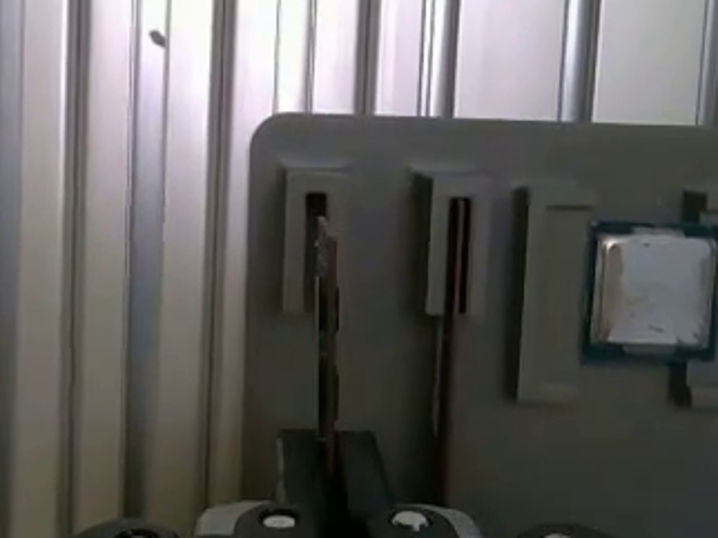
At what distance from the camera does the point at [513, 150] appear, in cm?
24.2

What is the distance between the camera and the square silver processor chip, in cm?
24.2

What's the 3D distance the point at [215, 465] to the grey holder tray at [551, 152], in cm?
12.9

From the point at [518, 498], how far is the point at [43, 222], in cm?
15.4

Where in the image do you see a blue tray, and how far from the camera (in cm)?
not in the image

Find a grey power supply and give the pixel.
grey power supply not found

